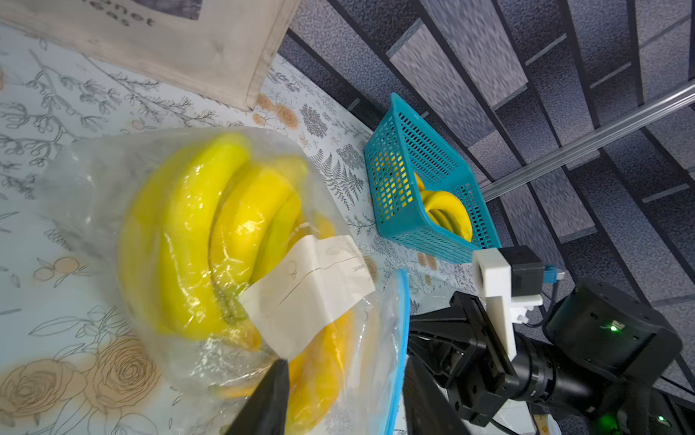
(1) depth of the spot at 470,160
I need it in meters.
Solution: 0.780m.
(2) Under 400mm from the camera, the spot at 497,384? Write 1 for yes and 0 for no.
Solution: 1
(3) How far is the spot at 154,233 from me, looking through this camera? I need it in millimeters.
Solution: 150mm.
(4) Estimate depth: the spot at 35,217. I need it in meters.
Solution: 0.170m.
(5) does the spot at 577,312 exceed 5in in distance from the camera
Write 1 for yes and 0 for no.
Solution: 1
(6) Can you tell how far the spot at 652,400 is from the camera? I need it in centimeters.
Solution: 21.9cm.
